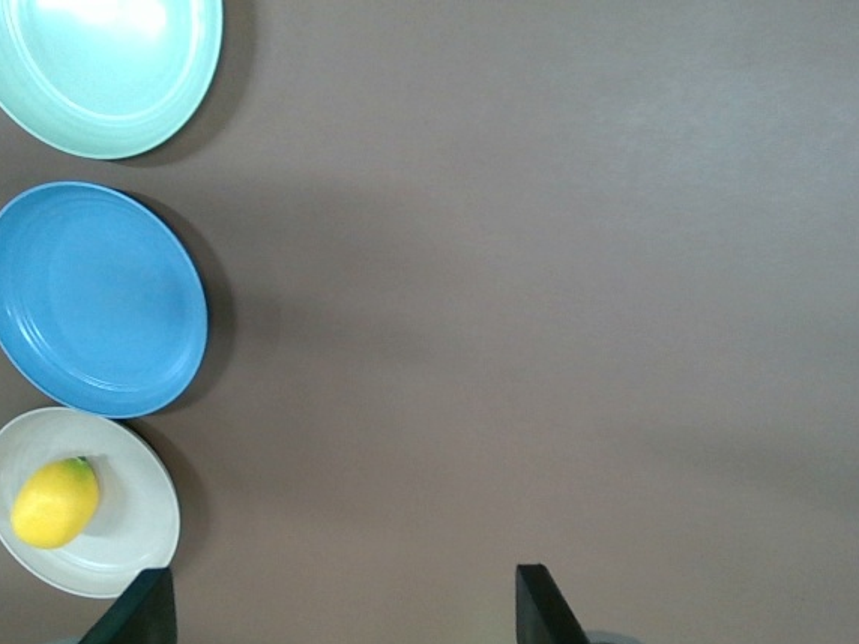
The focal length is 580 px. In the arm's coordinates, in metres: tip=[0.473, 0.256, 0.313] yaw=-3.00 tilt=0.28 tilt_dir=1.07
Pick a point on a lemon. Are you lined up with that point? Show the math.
Lemon: pixel (56, 502)
Spot straight below the gripper: (434, 307)
Gap right in the image ≈ -0.317 m
Gap up in the image ≈ -0.165 m
Image right, in the arm's axes = (cos(yaw), sin(yaw)) = (cos(-3.00), sin(-3.00)) = (-0.990, -0.141)
Image up, in the arm's axes = (-sin(yaw), cos(yaw)) = (0.141, -0.990)
Move = gap right · image right + gap up · image up = -0.317 · (-0.990, -0.141) + (-0.165) · (0.141, -0.990) = (0.291, 0.208) m
Target = tip + move = (0.473, 0.256) + (0.291, 0.208) = (0.764, 0.464) m
Distance to move = √(0.291² + 0.208²) = 0.358 m
Lined up (within 0.02 m)? 0.358 ≥ 0.02, so no
